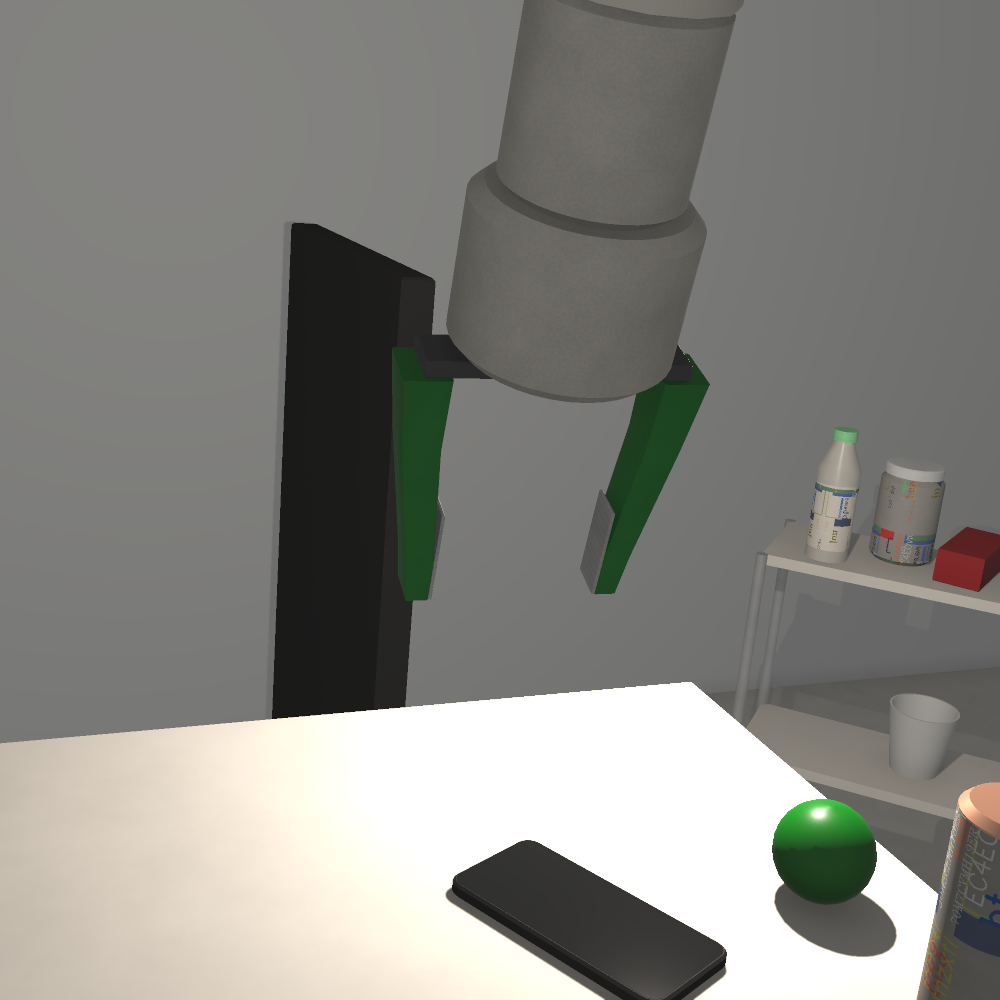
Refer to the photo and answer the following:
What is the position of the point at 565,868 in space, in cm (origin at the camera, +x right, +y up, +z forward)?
(3.6, -20.4, 72.3)

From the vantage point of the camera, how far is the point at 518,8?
2.57 metres

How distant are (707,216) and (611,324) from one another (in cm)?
259.0

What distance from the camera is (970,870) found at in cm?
56.6

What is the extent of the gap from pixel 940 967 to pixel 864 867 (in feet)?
0.39

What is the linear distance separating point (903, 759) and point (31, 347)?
1702mm

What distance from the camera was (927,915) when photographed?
72.4 centimetres

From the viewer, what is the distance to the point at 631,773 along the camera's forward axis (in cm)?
85.3

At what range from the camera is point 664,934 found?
0.67 m

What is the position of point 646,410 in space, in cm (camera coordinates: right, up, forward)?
(4.9, 3.0, 43.3)

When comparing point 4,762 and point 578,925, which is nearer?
point 578,925

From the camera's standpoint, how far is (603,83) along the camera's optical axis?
33.7 centimetres

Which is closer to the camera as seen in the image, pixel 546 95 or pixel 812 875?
pixel 546 95

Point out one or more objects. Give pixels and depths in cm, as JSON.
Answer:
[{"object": "ball", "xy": [824, 851], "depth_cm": 69.9}]

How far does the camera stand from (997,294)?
3206mm

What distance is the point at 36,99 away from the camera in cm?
231.5

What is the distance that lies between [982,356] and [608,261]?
313.3cm
